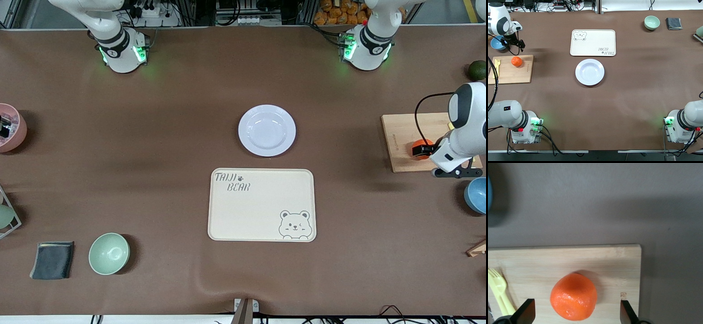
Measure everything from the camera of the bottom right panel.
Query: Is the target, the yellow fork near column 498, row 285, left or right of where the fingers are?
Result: left
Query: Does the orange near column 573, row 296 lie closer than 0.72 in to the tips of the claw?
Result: no
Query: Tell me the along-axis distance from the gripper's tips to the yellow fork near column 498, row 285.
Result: 4.9 in
